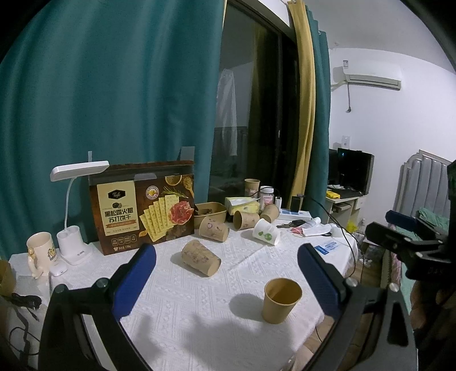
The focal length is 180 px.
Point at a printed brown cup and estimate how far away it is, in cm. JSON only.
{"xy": [213, 229], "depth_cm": 55.8}
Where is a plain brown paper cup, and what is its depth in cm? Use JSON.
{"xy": [282, 292], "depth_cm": 30.2}
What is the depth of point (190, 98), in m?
0.550
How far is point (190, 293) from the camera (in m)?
0.344
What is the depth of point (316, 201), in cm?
114.6
